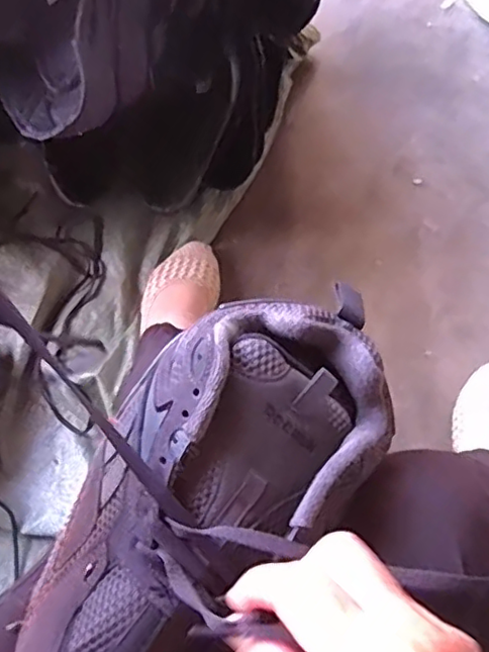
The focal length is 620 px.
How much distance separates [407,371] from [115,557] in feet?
1.888

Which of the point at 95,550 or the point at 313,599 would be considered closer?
the point at 313,599

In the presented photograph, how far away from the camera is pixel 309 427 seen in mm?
302

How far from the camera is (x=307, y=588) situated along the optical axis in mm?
230

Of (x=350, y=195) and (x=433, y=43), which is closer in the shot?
(x=350, y=195)

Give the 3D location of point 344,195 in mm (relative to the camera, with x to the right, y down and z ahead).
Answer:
(134, -179, 874)

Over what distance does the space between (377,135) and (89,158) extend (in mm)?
413

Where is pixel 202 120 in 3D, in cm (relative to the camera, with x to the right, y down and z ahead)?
(-5.6, -26.4, 80.6)

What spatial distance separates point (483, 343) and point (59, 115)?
0.575 metres

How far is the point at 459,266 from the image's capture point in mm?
847

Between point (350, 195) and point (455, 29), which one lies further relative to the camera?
point (455, 29)

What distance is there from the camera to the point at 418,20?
101.7 cm

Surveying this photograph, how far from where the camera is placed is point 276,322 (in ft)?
1.061

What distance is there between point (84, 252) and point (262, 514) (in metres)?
0.611

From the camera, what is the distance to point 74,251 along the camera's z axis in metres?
0.815

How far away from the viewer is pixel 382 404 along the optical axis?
0.335 meters

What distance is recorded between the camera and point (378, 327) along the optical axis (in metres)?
0.817

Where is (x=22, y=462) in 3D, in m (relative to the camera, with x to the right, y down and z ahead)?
(-0.263, 0.162, 0.714)

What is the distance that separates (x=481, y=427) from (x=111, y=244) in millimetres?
509

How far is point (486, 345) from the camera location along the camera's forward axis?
0.811m

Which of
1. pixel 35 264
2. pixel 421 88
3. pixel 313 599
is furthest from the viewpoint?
pixel 421 88

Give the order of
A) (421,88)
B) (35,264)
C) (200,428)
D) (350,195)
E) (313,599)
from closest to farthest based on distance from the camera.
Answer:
(313,599)
(200,428)
(35,264)
(350,195)
(421,88)
